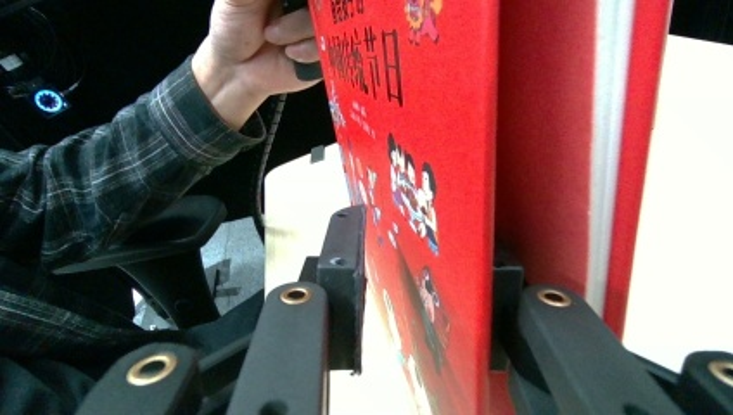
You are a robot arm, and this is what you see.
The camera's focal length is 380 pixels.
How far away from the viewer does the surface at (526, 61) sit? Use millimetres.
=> 70 mm
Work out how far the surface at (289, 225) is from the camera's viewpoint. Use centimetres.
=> 44 cm
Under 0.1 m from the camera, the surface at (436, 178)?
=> yes
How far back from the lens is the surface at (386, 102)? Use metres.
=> 0.10 m
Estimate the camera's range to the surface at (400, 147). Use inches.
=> 4 in
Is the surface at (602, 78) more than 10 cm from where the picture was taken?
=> no
